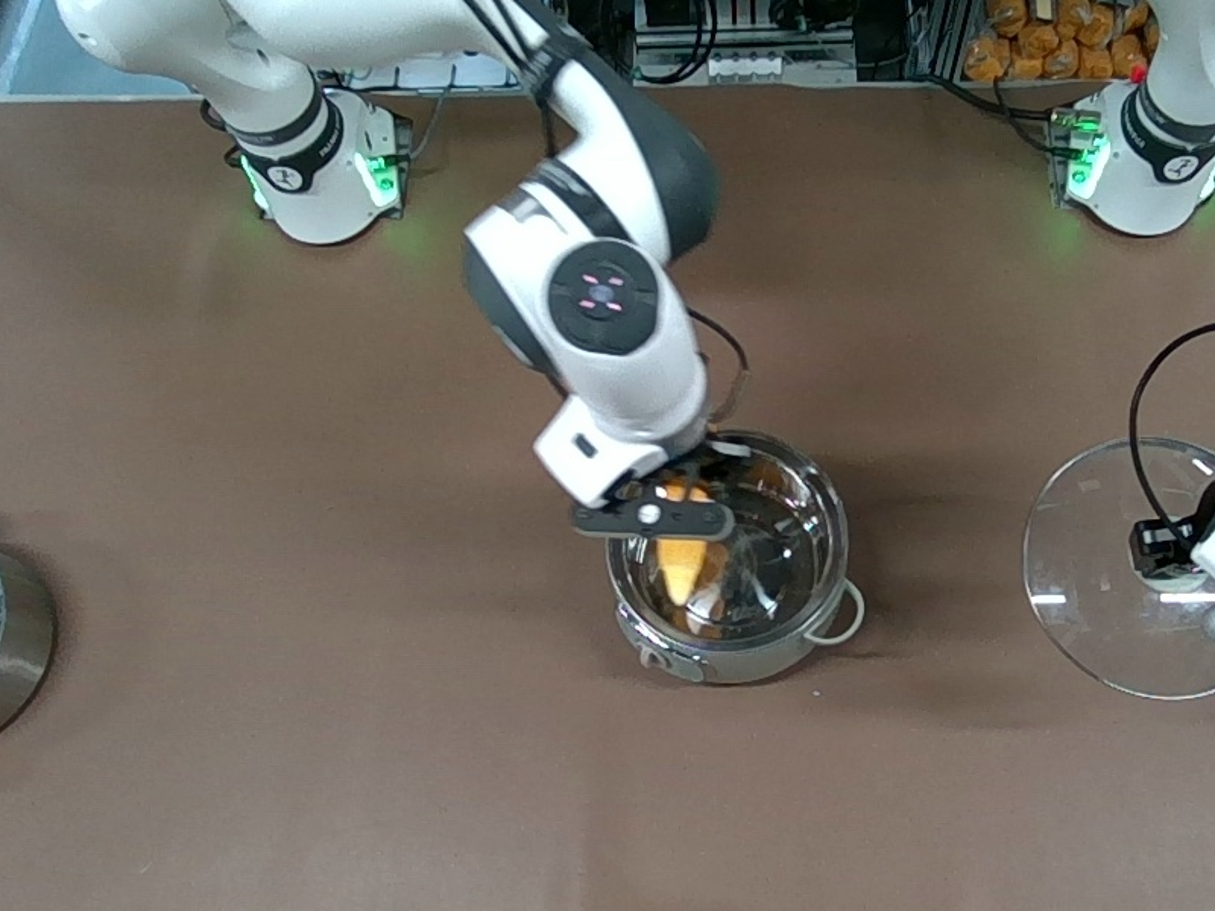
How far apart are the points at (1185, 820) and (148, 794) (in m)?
1.070
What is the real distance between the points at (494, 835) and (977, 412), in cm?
71.8
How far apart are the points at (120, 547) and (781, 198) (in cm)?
89.4
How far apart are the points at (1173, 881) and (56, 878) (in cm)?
112.6
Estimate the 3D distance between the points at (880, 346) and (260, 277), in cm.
78.4
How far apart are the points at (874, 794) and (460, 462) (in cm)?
60.0
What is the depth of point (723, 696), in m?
1.064
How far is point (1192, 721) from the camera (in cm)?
104.8
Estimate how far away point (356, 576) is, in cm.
112.6
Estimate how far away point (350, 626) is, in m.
1.107
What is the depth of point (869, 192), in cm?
128.3
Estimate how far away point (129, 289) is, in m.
1.269
